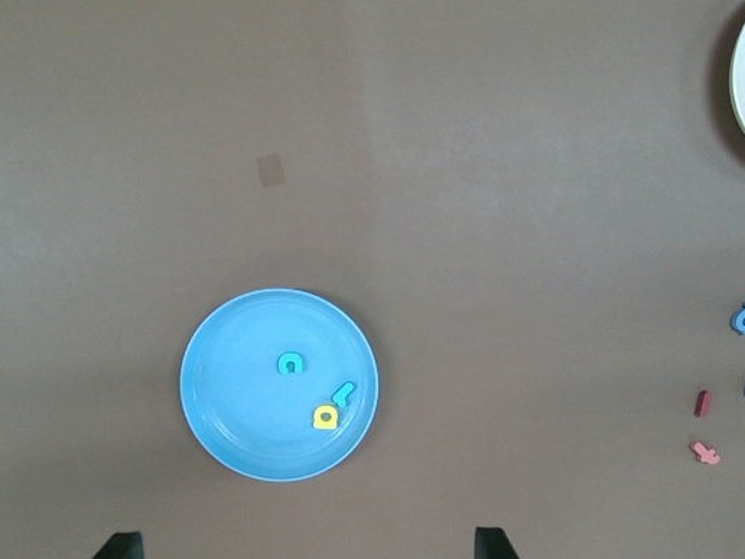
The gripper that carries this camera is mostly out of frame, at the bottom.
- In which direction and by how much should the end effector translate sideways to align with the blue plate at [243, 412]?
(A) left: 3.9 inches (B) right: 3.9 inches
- (A) left: 3.9 inches
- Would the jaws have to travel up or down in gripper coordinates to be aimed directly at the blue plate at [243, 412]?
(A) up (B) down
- (B) down
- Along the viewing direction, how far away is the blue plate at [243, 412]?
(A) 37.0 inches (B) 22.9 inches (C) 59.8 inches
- (B) 22.9 inches
